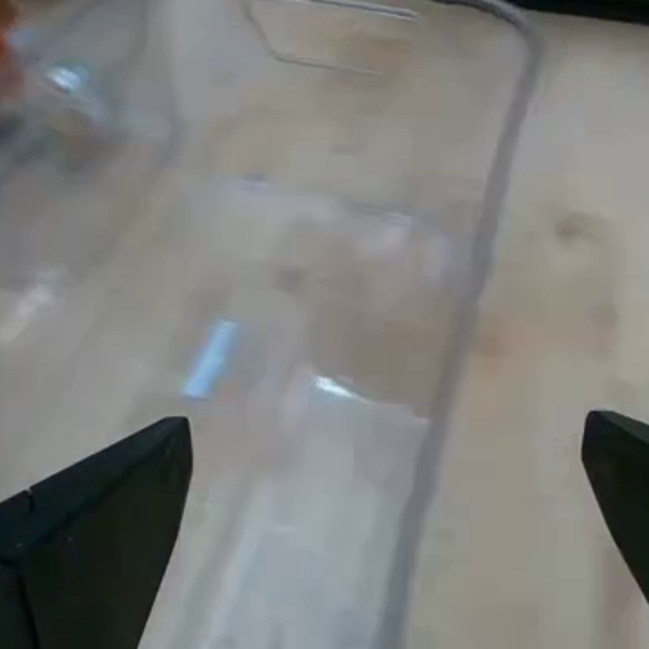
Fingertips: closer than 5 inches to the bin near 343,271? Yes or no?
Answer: no
